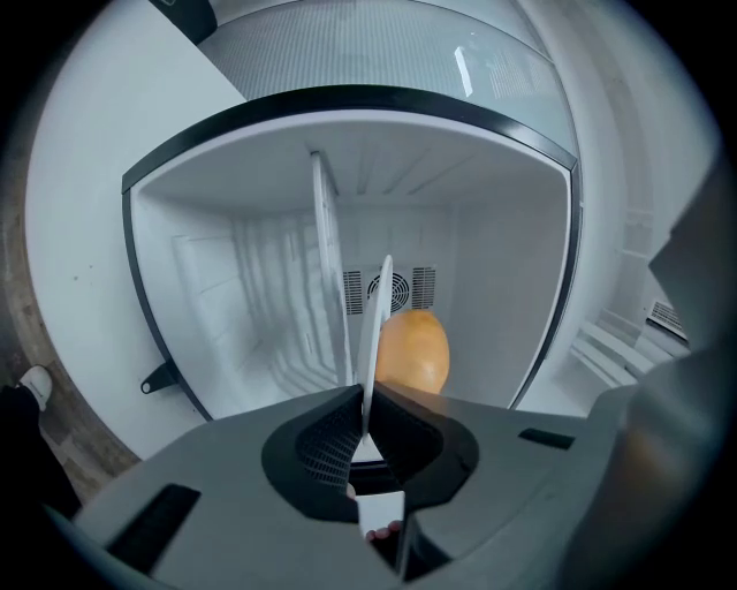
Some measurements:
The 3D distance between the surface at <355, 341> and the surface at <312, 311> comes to 4 inches.
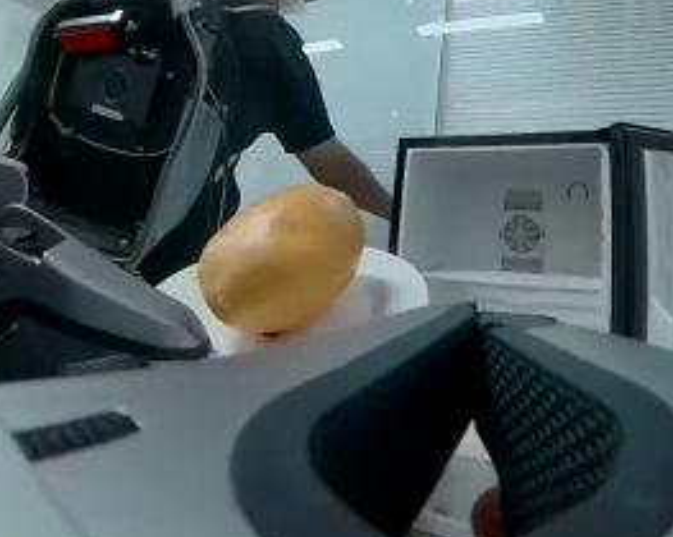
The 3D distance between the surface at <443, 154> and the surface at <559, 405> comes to 26 inches.
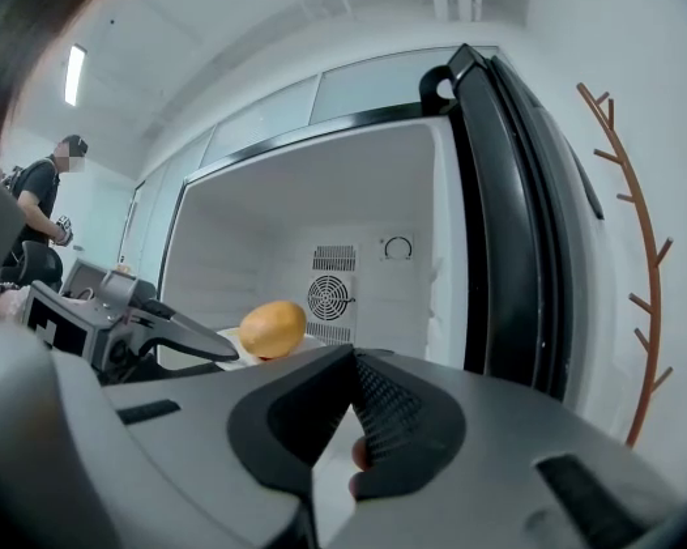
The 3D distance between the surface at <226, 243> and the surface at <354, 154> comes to 11 inches.
